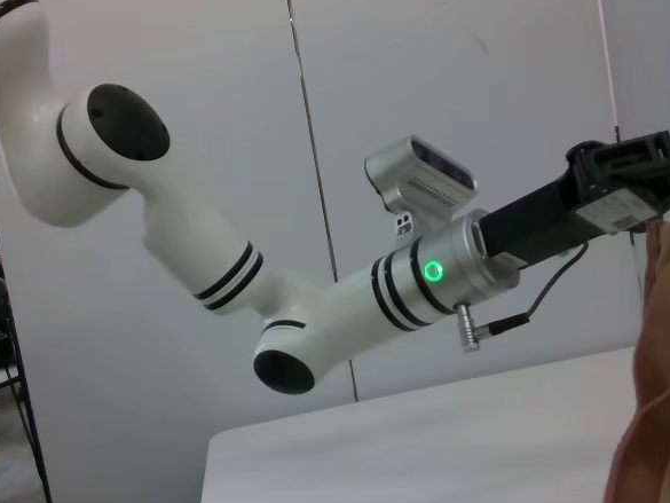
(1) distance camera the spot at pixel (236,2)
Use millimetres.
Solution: 860 mm
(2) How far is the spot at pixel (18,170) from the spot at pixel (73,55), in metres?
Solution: 0.407 m
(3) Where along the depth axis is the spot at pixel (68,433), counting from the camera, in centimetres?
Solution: 84.3 cm
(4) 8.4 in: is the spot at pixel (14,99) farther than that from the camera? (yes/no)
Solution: yes
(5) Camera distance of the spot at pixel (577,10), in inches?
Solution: 36.4 in
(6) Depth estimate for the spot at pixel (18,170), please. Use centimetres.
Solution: 47.8 cm
